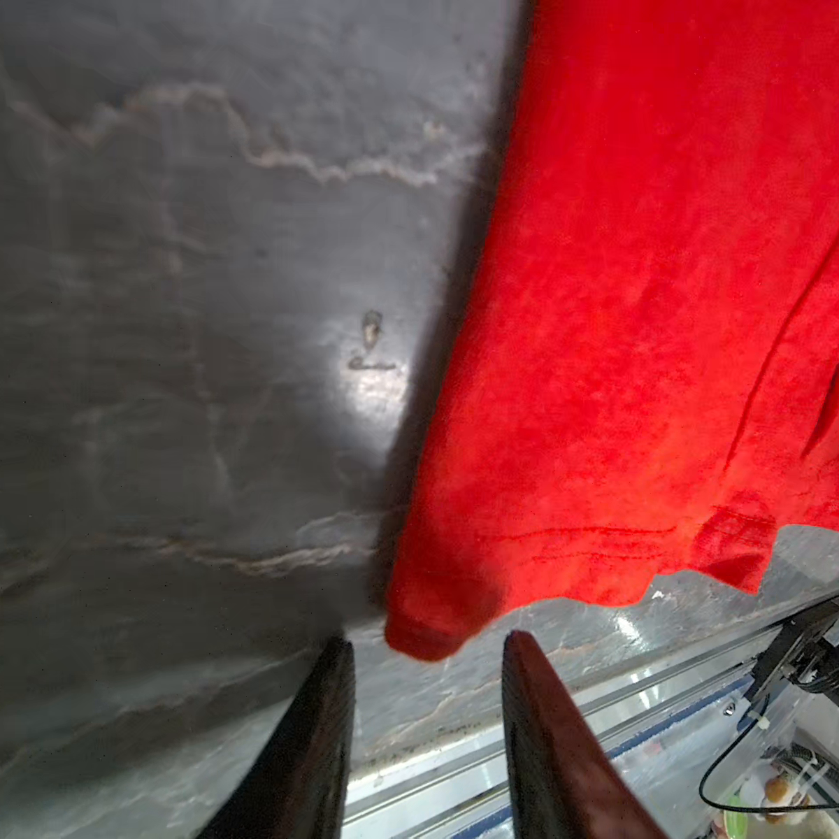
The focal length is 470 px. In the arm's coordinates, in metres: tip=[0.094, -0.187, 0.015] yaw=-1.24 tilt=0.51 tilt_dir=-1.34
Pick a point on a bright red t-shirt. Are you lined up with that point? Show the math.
Bright red t-shirt: at (703, 291)
Going straight down, the gripper lands at: (416, 656)
Error right in the picture ≈ 0.056 m
Error up in the picture ≈ 0.065 m
Picture right, in the arm's axes = (cos(yaw), sin(yaw)) = (cos(-1.24), sin(-1.24)) = (0.325, -0.946)
Picture up, in the arm's axes = (-sin(yaw), cos(yaw)) = (0.946, 0.325)
Move = error right × picture right + error up × picture up = 0.056 × (0.325, -0.946) + 0.065 × (0.946, 0.325) = (0.080, -0.032) m
New position = tip + move = (0.094, -0.187) + (0.080, -0.032) = (0.174, -0.219) m
Length of the move = √(0.080² + (-0.032)²) = 0.086 m
Lined up (within 0.02 m)? 0.086 ≥ 0.02, so no
